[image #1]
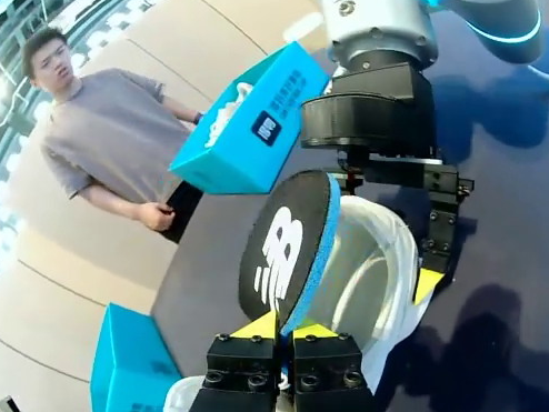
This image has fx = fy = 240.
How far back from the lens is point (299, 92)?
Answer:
480 millimeters
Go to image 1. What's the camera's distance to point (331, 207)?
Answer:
103 millimeters
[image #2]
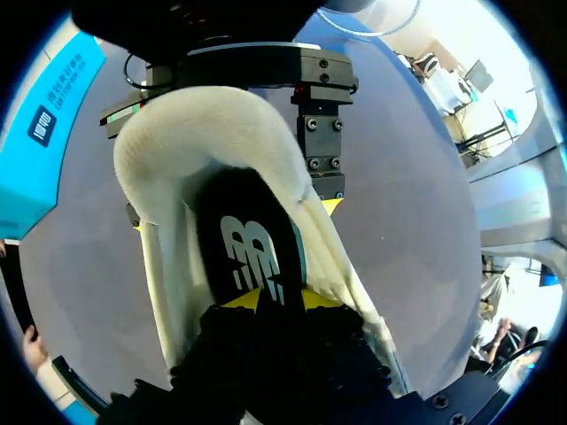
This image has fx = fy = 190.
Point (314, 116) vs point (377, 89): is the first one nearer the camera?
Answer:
yes
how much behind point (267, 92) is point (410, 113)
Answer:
30 millimeters
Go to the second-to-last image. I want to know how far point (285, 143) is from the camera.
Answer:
461 millimeters
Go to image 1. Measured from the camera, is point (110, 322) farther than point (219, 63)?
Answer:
no
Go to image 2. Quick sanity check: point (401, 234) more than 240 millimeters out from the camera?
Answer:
no
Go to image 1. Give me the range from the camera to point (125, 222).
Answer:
1453 millimeters
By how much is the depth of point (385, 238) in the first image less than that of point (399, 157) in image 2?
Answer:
44 millimeters
